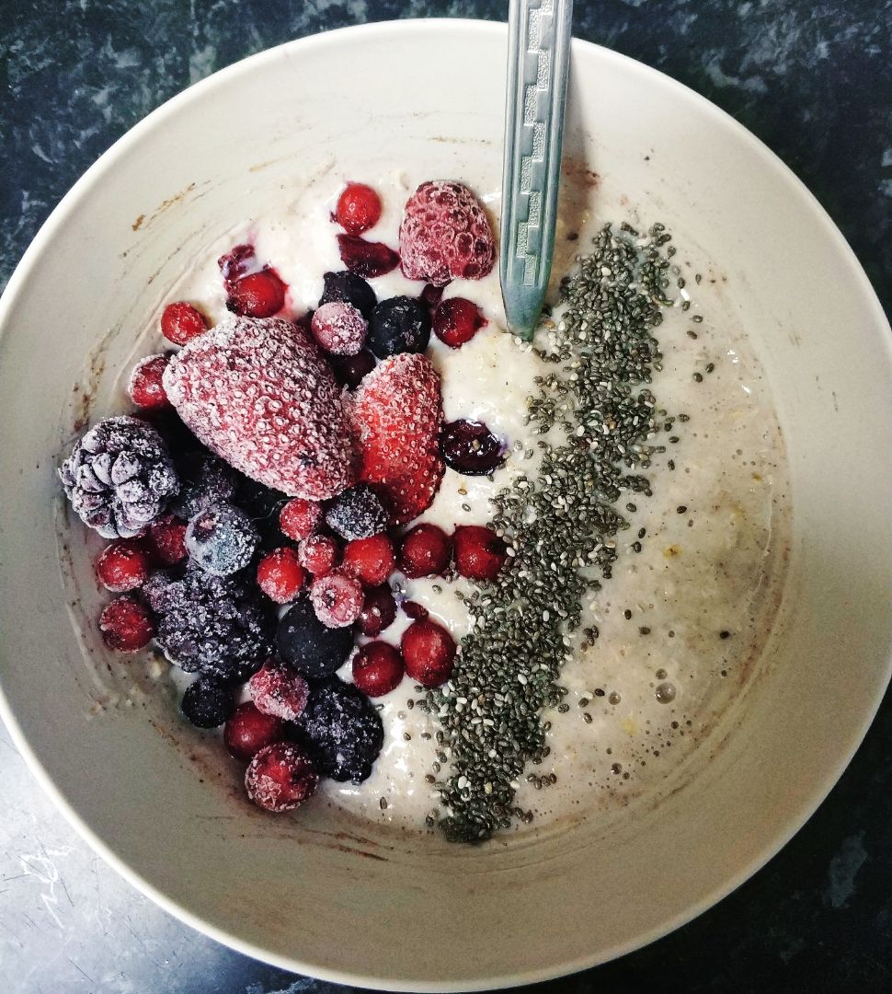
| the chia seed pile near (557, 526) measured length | 4 inches |
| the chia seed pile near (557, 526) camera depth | 7 inches |
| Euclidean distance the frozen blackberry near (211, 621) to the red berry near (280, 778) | 1 inch |
